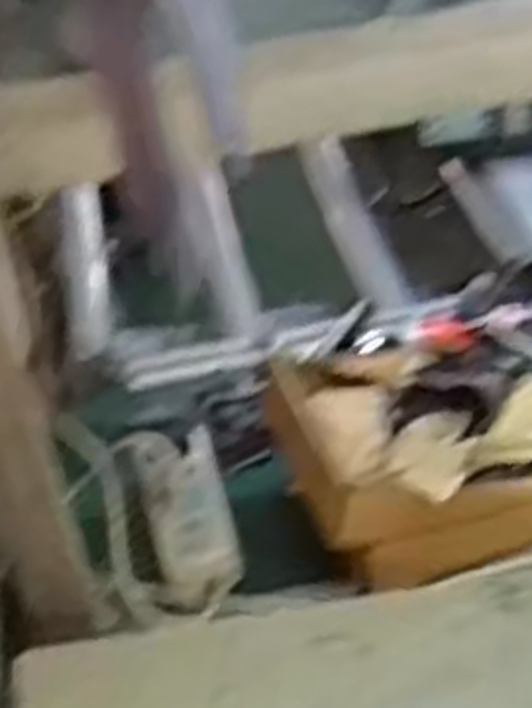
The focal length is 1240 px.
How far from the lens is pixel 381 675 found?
0.76 m

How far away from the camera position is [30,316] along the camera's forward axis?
1.03 m

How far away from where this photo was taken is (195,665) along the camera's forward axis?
0.78 m

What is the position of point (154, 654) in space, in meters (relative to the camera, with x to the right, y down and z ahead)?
(-0.072, 0.194, 0.786)

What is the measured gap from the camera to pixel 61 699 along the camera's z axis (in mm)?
743

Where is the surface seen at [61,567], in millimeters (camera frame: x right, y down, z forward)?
(-129, 136, 777)

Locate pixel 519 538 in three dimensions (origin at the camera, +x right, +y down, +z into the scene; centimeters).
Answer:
(17.9, 13.0, 86.4)

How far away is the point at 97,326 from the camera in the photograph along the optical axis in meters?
1.30

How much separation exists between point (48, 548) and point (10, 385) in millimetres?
109

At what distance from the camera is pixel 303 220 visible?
152.6cm

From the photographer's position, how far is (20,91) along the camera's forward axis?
67.1 cm

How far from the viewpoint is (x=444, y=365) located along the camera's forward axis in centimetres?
92.2

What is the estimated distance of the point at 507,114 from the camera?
4.674ft
